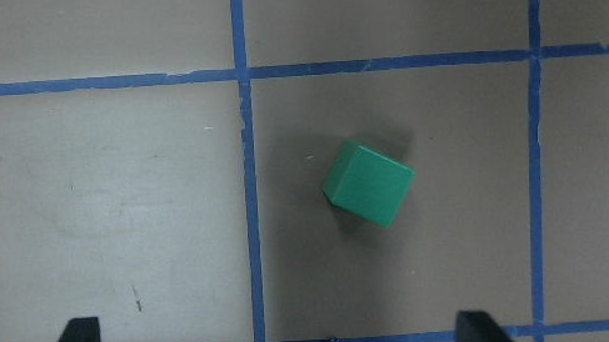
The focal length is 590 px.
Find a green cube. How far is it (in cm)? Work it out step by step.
Pixel: (368, 185)
Edge pixels: (333, 167), (401, 200)
Size in the image = sqrt((401 - 333)^2 + (200 - 167)^2) = 76 px
Physical size: about 5.8 cm
Distance = focal length * physical size / size in the image = 590 * 5.8 / 76 = 45.0 cm
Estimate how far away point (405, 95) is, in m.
0.478
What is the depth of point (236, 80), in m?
0.477
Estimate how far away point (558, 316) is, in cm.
50.6
